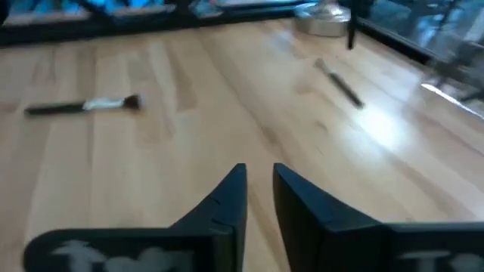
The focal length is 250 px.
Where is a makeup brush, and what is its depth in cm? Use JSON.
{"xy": [131, 103], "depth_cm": 31.0}
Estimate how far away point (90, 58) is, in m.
0.413
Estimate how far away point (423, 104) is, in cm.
34.4
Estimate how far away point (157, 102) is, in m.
0.329
